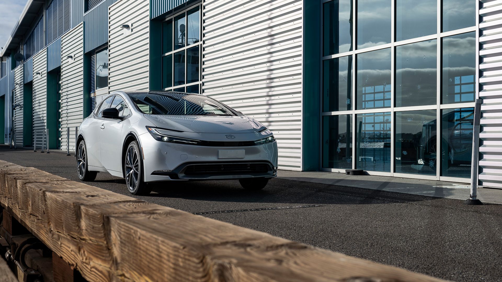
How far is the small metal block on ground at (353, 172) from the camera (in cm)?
907.0
